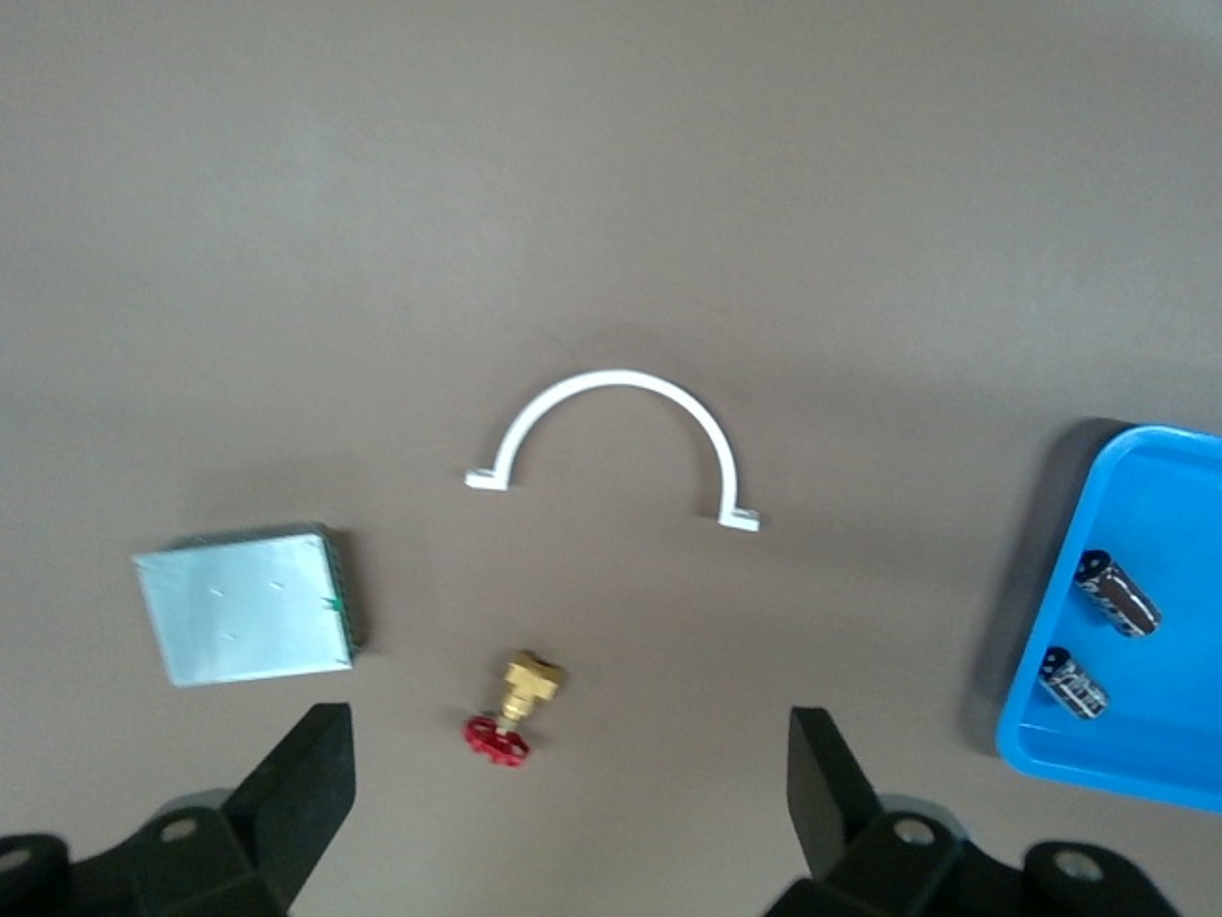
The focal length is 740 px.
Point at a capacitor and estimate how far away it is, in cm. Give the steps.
Position in the image: (1074, 682)
Edges: (1044, 657), (1099, 715)
Apparent span = √((1099 - 1044)² + (715 - 657)²) = 80 px
True span ≈ 5.4 cm
Depth = focal length × true span / apparent span = 740 × 5.4 / 80 = 50.0 cm
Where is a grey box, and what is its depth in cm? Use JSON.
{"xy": [245, 602], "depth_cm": 50.4}
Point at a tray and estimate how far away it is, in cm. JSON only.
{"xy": [1173, 499], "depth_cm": 51.4}
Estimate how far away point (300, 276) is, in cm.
49.0
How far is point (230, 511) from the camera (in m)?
0.526
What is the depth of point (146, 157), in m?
0.475
